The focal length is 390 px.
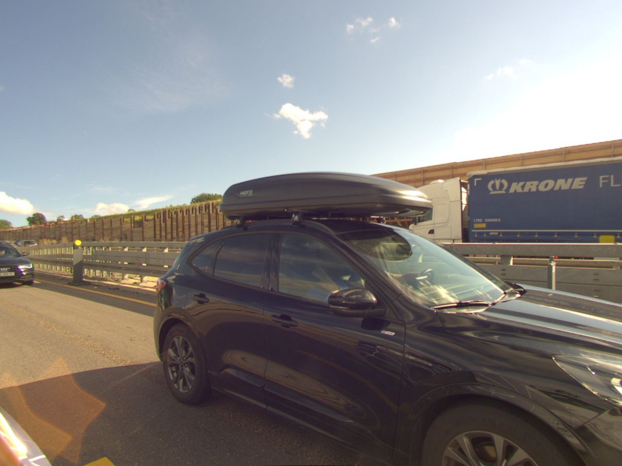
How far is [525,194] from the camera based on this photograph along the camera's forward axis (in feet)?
46.9

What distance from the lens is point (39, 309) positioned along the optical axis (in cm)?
834

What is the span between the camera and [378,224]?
3825 millimetres

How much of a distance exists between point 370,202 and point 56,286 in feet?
43.9

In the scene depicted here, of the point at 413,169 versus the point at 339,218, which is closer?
the point at 339,218

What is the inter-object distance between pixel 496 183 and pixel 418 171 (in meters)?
6.45

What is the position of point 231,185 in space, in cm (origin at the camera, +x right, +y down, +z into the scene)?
(-79, -46, 383)

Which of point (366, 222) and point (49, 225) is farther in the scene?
point (49, 225)

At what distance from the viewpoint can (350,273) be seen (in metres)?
3.85

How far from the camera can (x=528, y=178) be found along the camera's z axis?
14.2 meters

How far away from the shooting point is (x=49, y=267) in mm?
20813

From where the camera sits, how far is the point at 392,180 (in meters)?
24.5

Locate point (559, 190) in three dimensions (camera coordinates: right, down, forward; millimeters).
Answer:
(8766, -1466, 13574)

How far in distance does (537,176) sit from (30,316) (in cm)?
1555

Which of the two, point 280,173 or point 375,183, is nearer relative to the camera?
point 280,173

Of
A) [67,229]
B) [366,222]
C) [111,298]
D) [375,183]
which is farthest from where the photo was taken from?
[67,229]

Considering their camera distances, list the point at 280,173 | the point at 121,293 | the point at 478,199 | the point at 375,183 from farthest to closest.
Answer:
the point at 375,183, the point at 478,199, the point at 121,293, the point at 280,173

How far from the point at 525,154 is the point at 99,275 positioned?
2038 cm

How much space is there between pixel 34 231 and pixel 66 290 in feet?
269

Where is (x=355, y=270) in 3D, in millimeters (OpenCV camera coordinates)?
(442, 356, 3818)

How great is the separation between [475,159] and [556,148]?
378 centimetres

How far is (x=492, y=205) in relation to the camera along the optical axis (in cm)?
1503

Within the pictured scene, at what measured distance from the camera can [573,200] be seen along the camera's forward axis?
523 inches
